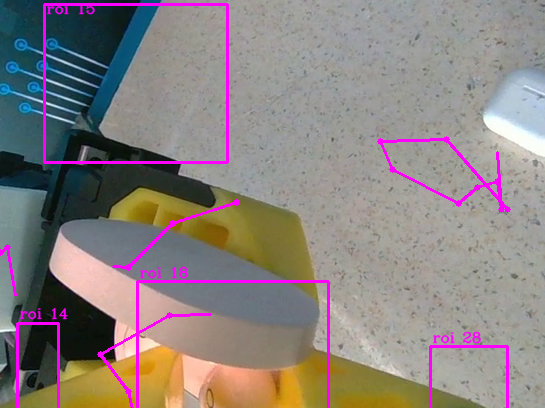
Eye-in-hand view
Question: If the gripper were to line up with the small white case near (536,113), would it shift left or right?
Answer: right

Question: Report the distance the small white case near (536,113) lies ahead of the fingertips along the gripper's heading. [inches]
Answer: about 7.9 in

